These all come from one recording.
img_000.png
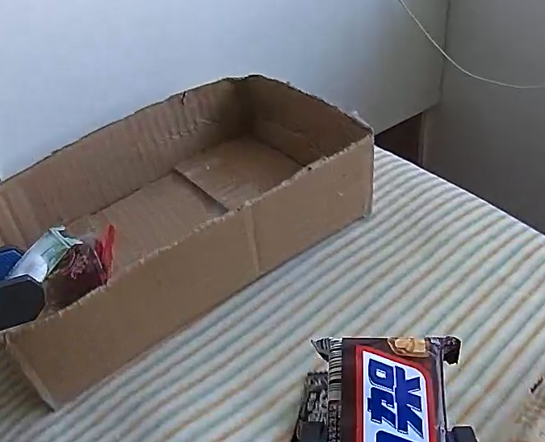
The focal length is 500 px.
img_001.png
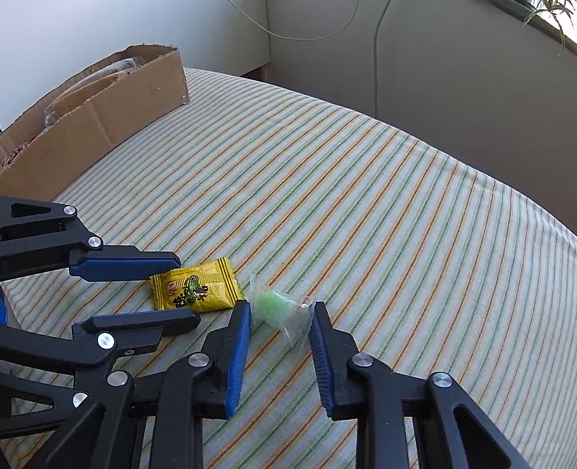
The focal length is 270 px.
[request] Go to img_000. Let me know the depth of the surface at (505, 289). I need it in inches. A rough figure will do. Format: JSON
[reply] {"estimate_in": 11}
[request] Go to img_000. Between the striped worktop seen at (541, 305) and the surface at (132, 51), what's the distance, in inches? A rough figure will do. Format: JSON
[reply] {"estimate_in": 15}
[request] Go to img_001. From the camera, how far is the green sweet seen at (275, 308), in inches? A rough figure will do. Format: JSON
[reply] {"estimate_in": 5}
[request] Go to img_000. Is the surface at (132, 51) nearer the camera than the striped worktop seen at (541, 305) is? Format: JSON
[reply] {"estimate": false}
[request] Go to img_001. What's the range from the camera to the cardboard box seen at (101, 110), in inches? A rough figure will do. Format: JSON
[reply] {"estimate_in": 7}
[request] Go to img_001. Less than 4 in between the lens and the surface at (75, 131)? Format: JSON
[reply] {"estimate": false}
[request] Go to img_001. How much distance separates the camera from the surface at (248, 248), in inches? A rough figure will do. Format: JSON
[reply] {"estimate_in": 6}
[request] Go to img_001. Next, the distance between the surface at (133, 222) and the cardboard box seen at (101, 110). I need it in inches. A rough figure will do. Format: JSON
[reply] {"estimate_in": 5}
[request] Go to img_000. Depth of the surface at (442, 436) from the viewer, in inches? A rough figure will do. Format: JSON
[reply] {"estimate_in": 4}
